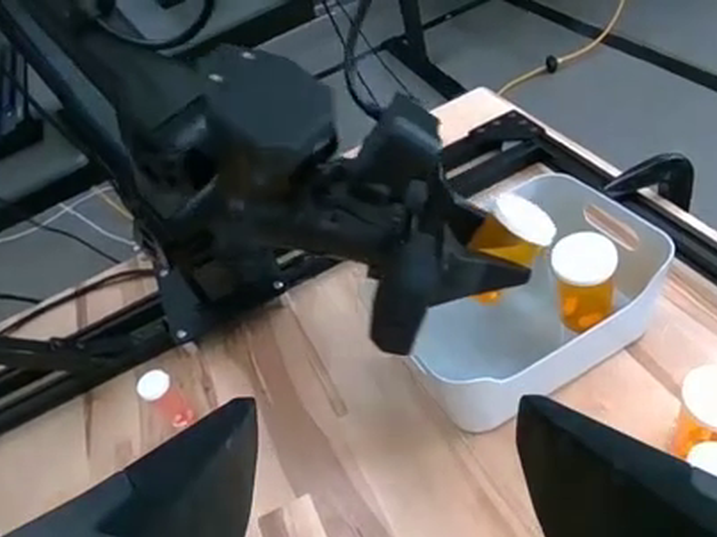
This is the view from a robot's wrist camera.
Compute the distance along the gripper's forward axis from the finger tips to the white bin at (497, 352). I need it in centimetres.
It's 33.9 centimetres.
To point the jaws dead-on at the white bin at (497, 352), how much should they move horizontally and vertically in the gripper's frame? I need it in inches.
Move the gripper 4.7 inches right and 5.3 inches down.
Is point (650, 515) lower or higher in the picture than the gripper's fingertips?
In the picture, point (650, 515) appears lower than the gripper's fingertips.
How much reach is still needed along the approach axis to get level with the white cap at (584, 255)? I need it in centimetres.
Still 32.1 centimetres.
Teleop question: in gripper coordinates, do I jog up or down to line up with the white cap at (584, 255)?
You'd move down.
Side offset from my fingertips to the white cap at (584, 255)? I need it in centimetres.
About 17.0 centimetres right.
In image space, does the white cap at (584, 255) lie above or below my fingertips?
The white cap at (584, 255) appears above the fingertips in the picture.
